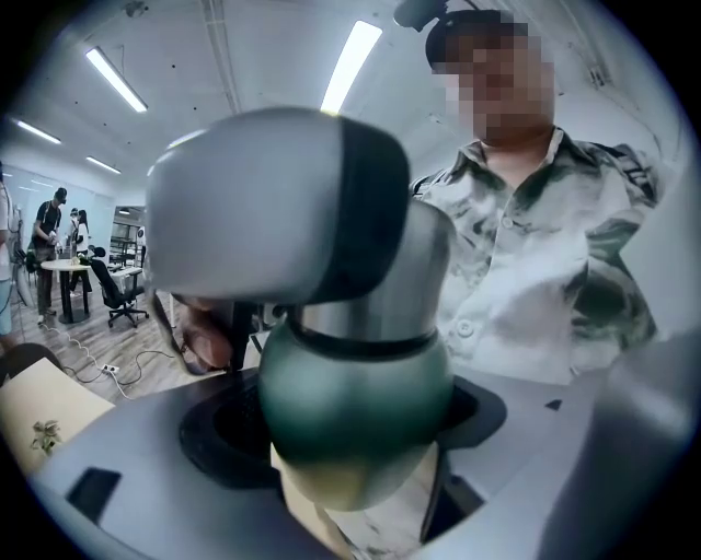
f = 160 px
Straight-line distance, the point at (422, 226) to the point at (368, 397) (inches)? They're about 3.4 inches apart.
Need depth of the point at (341, 373) from the camera. Report lengths in inches. 2.8 inches.
distance camera the point at (474, 206)
Report lengths in inches. About 6.7 inches from the camera.
Distance of the point at (368, 397) from the lens (inches)? Depth: 2.7 inches.
distance camera the point at (422, 226)
Report lengths in inches. 2.9 inches, roughly.
